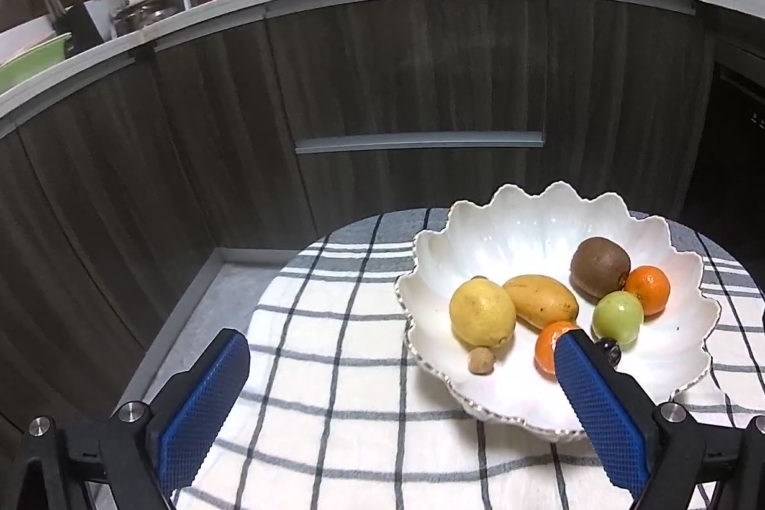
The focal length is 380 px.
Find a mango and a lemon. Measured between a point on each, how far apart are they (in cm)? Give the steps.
Mango: pixel (541, 299), depth ≈ 31.5 cm
Lemon: pixel (481, 311), depth ≈ 29.6 cm
Offset across the image ≈ 5.9 cm
Depth offset = 31.5 - 29.6 = 1.9 cm
Total distance = sqrt(offset across the image^2 + depth offset^2) = sqrt(5.9^2 + 1.9^2) = 6.2 cm
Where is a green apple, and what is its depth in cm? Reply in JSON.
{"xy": [619, 317], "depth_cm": 28.0}
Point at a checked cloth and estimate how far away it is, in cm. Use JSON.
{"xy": [344, 456], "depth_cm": 25.6}
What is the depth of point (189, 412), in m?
0.069
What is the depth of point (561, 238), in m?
0.400
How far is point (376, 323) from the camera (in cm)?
37.1
